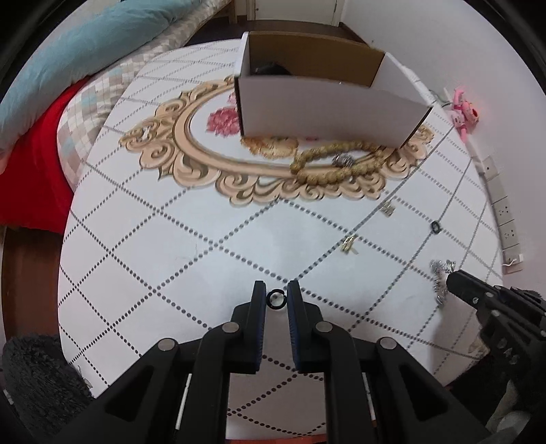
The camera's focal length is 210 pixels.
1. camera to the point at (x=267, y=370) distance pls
~12.8 centimeters
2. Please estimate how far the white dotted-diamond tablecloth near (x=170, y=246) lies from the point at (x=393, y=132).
~23.3 centimeters
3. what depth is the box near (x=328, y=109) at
~15.2 centimeters
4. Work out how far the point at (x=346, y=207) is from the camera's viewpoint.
~16.8 centimeters
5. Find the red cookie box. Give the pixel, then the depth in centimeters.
no red cookie box visible
